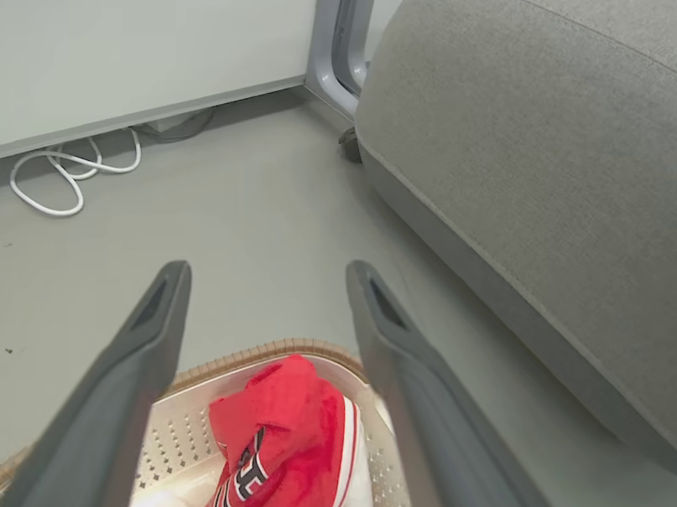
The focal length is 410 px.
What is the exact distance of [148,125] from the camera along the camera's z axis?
652mm

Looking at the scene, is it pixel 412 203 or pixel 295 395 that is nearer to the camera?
pixel 295 395

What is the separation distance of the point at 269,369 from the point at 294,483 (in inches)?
3.00

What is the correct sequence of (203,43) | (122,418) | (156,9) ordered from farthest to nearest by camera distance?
(203,43), (156,9), (122,418)

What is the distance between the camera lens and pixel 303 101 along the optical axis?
2.678 ft

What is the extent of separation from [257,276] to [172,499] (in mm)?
267

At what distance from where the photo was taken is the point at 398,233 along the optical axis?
2.068ft

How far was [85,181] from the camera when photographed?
576mm

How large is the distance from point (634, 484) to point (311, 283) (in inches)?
15.87

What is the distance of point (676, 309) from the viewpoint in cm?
32.3

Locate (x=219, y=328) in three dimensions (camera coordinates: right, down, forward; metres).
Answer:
(-0.140, 0.089, 0.471)

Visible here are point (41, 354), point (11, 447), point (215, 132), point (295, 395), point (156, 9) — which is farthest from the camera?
point (215, 132)

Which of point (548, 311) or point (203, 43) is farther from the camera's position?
point (203, 43)

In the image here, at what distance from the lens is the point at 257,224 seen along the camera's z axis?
1.927 ft

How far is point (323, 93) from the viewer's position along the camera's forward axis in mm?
733

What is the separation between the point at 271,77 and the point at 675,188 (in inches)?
22.99

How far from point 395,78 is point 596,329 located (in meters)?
0.325

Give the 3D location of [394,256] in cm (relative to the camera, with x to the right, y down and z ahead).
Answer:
(7.9, 0.3, 60.0)

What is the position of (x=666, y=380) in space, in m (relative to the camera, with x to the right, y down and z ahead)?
(0.252, 0.098, 0.344)

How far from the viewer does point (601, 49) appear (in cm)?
33.2

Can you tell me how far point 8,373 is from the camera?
0.386 metres

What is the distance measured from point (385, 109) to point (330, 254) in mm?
203

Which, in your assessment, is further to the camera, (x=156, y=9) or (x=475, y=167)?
(x=156, y=9)
